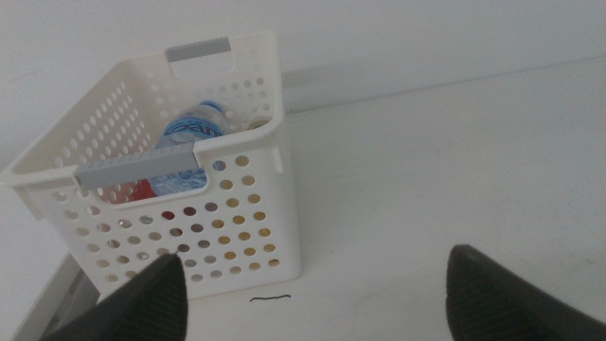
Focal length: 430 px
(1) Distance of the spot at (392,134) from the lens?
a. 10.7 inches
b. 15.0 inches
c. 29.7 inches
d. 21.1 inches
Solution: d. 21.1 inches
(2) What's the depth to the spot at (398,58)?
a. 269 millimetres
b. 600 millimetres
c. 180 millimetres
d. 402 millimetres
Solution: b. 600 millimetres
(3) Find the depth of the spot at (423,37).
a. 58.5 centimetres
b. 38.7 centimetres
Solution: a. 58.5 centimetres
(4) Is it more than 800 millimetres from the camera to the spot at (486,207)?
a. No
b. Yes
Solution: a. No
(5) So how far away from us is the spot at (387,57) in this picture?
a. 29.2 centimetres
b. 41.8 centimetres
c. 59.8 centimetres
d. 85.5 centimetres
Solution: c. 59.8 centimetres
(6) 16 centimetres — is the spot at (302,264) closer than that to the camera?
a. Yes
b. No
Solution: b. No
